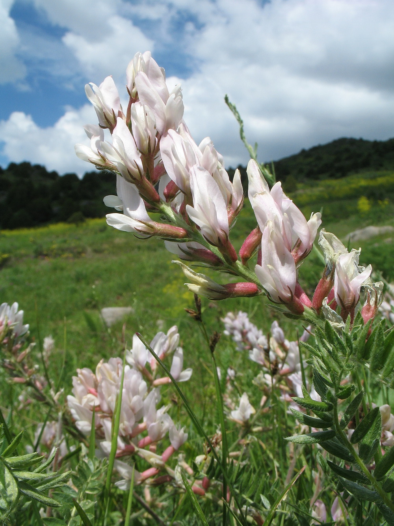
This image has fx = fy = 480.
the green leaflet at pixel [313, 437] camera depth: 12.1 cm.
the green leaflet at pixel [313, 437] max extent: 1.3 cm.
